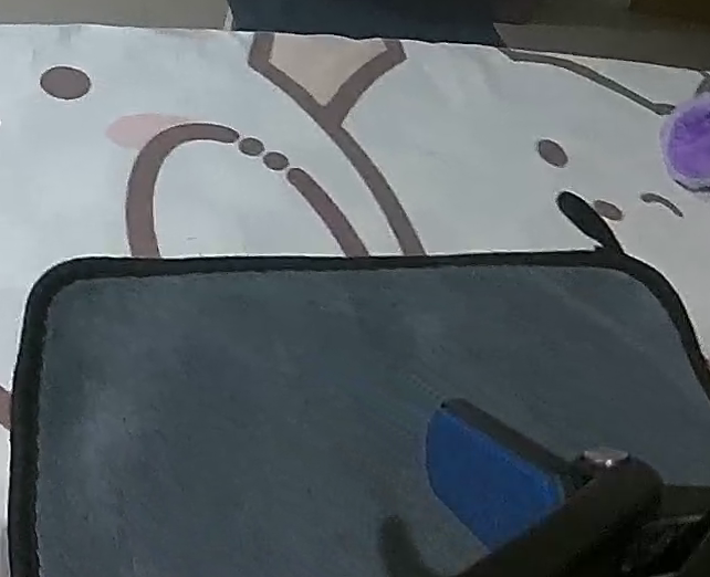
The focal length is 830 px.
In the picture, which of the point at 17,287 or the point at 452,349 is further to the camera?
the point at 452,349

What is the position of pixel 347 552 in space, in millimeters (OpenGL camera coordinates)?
(0, -82, -251)

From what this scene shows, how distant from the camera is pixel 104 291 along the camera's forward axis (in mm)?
288

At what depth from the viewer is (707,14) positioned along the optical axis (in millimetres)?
2629

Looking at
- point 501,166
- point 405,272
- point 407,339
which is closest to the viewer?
point 407,339

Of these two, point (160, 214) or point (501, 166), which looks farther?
point (501, 166)

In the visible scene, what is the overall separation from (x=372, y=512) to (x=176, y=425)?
0.070 m

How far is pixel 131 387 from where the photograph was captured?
26.7cm

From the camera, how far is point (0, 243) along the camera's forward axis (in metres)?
0.299

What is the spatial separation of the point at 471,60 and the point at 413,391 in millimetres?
255

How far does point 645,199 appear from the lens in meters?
0.450

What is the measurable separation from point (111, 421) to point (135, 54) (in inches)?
8.55

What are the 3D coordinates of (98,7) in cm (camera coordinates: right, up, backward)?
(-54.3, 61.4, -166.5)

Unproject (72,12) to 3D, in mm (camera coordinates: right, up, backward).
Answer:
(-591, 592, -1624)

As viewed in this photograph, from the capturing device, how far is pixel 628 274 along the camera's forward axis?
385mm

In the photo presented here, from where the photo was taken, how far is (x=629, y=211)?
0.438 metres

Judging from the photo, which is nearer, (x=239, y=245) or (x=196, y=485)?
(x=196, y=485)

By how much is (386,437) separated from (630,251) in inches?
7.78

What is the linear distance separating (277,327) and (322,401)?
3.4 centimetres

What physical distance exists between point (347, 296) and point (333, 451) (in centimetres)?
7.2

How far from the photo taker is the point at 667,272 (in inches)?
16.32

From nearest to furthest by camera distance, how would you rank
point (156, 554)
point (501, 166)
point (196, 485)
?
point (156, 554) < point (196, 485) < point (501, 166)

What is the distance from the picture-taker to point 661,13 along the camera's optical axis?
2.557m
